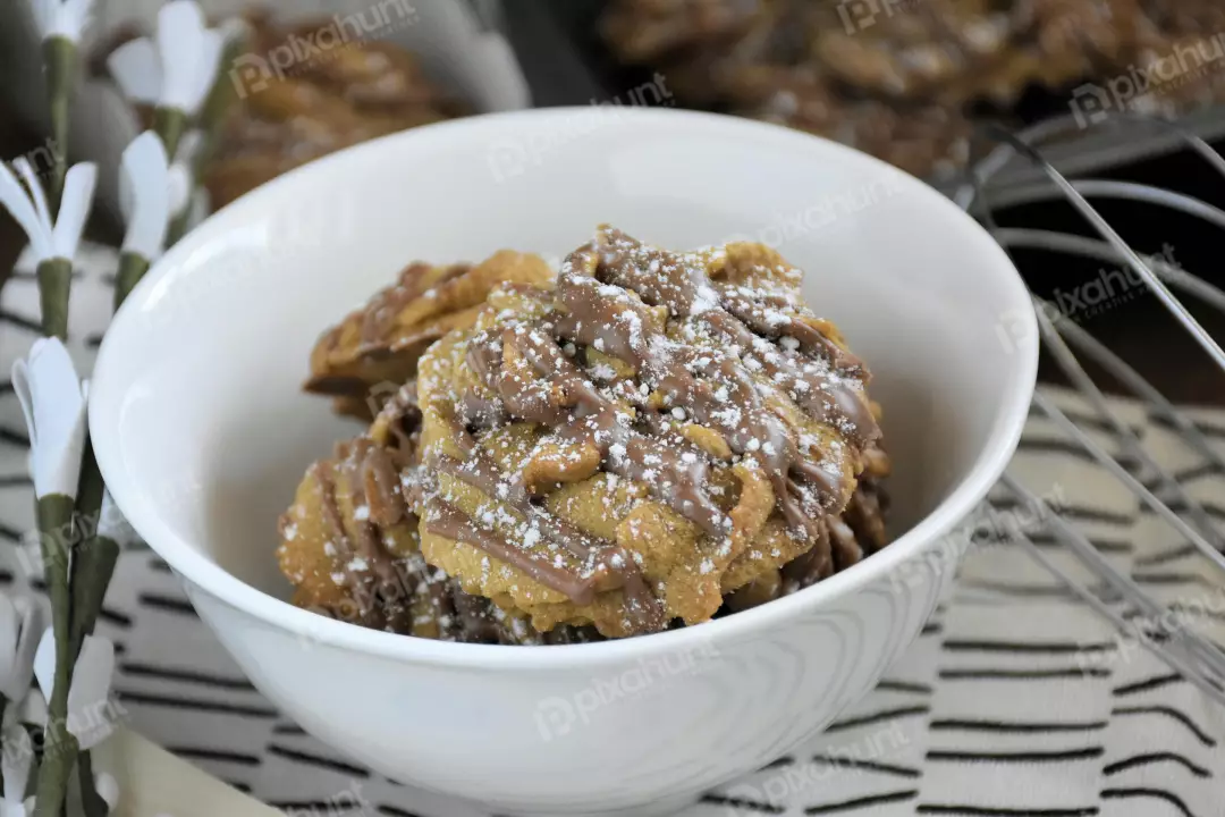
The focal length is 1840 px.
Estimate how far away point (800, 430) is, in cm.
29.4
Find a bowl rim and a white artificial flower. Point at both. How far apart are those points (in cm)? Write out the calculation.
Bowl rim: pixel (590, 650), depth: about 26.7 cm
White artificial flower: pixel (51, 415), depth: about 32.2 cm
Gap in the image plane: about 10.0 cm
Depth gap = 32.2 - 26.7 = 5.5 cm
Distance = sqrt(gap in the image plane^2 + depth gap^2) = sqrt(10.0^2 + 5.5^2) = 11.4 cm
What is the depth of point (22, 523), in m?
0.37
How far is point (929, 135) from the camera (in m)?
0.48
